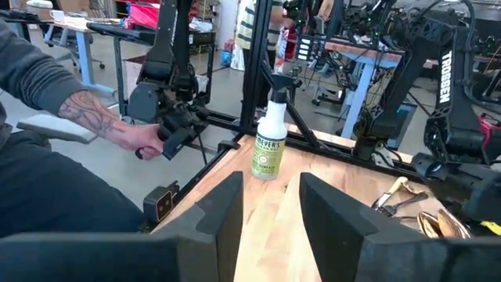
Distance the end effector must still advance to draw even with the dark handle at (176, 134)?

roughly 35.9 cm

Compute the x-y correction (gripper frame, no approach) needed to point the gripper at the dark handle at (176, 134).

14.9 cm left and 10.6 cm down

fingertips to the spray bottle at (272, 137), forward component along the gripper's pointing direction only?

roughly 42.6 cm

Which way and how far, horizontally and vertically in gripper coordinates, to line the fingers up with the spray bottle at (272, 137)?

4.0 cm right and 13.8 cm down

